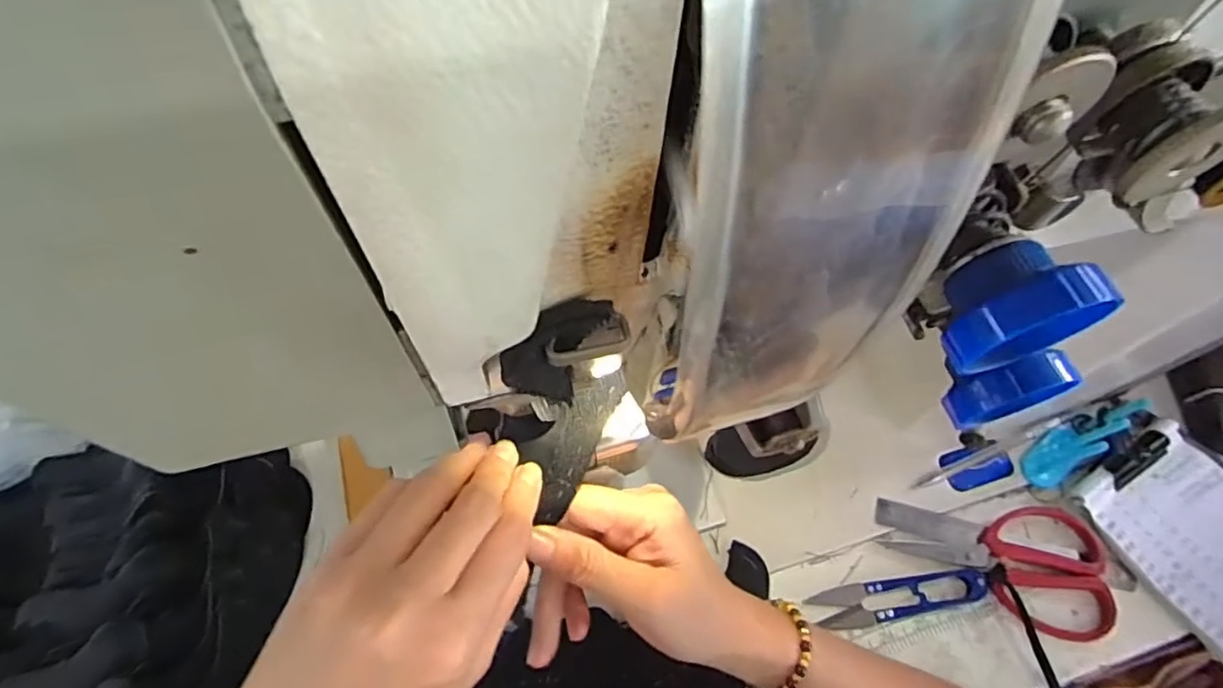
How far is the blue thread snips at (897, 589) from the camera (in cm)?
41.8
